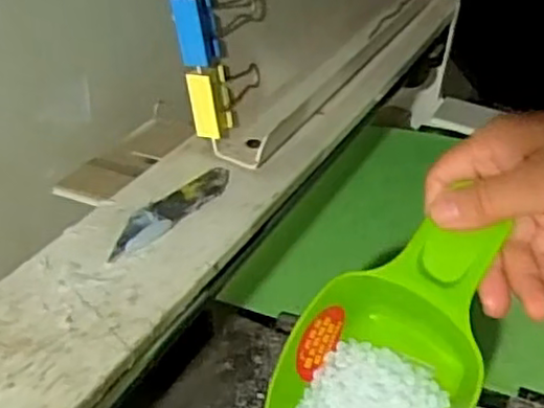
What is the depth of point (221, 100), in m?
0.440
